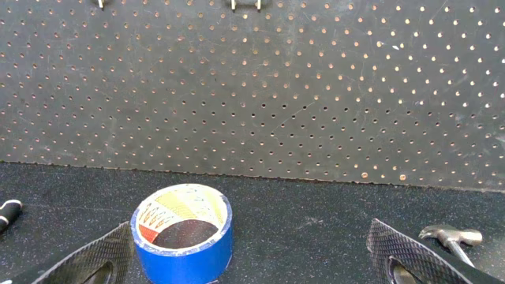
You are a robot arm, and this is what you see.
Question: Rotate this picture by 180°. Which side is the hammer near x=451, y=236 on relative to the blue tape roll near x=188, y=265, left or right?
Answer: left

Question: If the camera had to dodge the hammer near x=451, y=236, which way should it dodge, left or right?
Answer: left

